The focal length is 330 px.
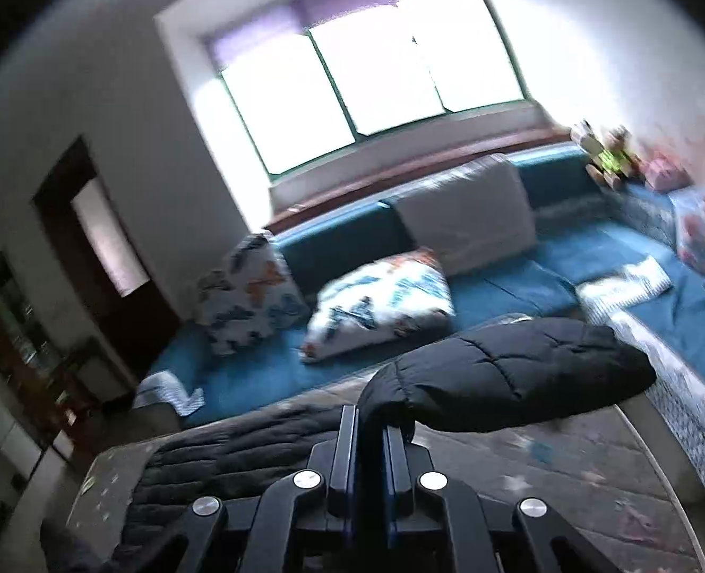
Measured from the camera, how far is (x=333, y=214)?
1.66 m

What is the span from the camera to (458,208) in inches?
53.33

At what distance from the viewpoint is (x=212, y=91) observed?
5.368 feet

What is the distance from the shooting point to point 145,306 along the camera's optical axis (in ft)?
6.42

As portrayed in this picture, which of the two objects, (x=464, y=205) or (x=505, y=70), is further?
(x=505, y=70)

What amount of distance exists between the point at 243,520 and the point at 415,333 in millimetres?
1027

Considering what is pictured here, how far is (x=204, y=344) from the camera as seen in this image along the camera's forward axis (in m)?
1.51

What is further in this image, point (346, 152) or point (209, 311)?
point (346, 152)

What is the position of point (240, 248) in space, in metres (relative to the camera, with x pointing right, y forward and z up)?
(-0.548, 1.545, 0.194)

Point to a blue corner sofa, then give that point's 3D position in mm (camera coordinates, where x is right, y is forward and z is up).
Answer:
[514, 286], at (583, 1081, 12)

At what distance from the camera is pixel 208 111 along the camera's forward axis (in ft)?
4.97

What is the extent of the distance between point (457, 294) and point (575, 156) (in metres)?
0.99

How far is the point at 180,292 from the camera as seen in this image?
176.0 cm

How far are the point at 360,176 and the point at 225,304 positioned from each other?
1.11 m

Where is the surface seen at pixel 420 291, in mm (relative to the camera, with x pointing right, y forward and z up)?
(229, 1098, -16)

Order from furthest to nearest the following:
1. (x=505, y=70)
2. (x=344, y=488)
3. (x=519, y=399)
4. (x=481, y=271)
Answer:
(x=505, y=70) > (x=481, y=271) > (x=519, y=399) > (x=344, y=488)

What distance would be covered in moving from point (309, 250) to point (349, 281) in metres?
0.31

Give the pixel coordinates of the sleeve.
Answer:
(514, 377)

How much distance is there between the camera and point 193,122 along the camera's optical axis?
1390mm
